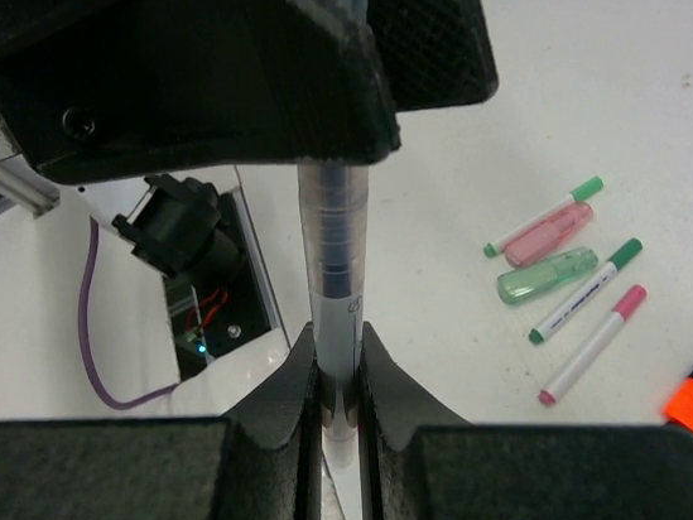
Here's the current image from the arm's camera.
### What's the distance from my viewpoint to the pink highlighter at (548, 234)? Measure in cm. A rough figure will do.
roughly 44 cm

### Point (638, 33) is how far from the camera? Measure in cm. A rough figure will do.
roughly 51 cm

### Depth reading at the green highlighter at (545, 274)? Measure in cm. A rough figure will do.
roughly 43 cm

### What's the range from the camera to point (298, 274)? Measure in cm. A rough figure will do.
roughly 53 cm

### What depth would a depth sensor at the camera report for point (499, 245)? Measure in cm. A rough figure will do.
roughly 46 cm

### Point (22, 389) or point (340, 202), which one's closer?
point (340, 202)

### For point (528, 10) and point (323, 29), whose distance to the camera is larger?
point (528, 10)

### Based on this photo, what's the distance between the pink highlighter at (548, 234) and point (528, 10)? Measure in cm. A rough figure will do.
roughly 31 cm

